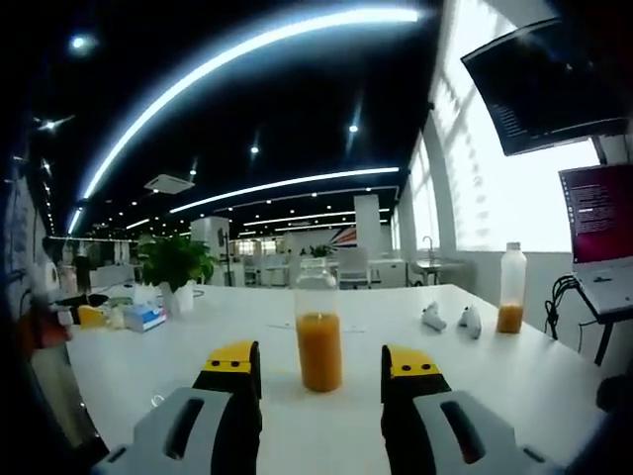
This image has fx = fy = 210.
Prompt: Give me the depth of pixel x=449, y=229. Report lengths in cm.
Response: Pixel x=449, y=229 sits about 202 centimeters away.

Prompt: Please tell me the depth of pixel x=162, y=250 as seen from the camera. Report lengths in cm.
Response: It's 59 centimeters away.

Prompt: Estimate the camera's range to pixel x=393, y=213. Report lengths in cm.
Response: I'd estimate 521 centimeters.

